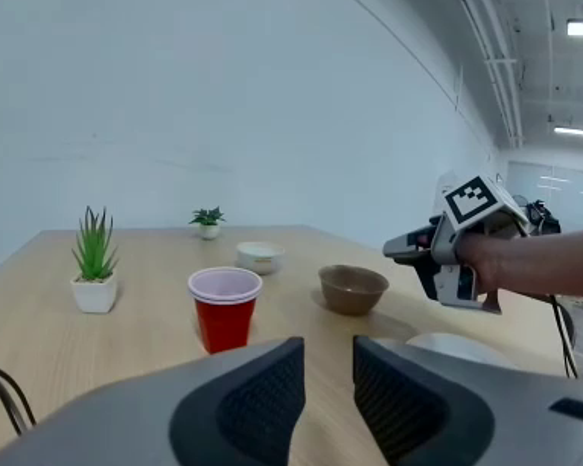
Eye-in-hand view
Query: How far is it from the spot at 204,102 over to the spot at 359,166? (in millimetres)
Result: 916 millimetres
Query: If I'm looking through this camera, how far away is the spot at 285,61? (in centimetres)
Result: 88.5 centimetres
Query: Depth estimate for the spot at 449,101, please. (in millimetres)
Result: 1899 millimetres
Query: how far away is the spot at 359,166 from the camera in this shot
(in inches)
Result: 51.4 inches
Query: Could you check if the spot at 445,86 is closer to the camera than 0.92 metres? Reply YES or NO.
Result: NO
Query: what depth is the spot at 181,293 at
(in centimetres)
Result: 35.6 centimetres
